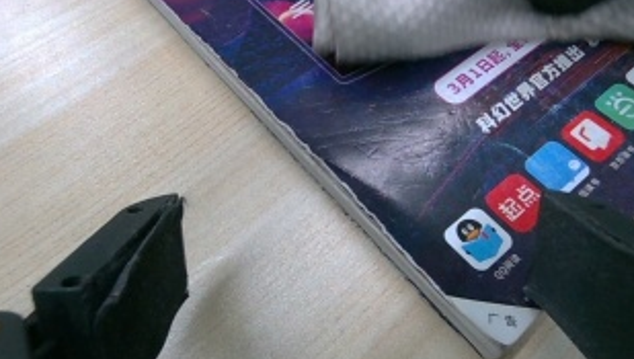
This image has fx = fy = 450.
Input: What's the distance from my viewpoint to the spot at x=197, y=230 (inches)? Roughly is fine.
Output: 5 inches
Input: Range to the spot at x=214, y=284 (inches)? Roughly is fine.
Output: 4 inches
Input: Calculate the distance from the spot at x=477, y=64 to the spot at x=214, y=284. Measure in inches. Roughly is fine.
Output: 4 inches
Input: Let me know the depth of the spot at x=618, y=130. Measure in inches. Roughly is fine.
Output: 4 inches
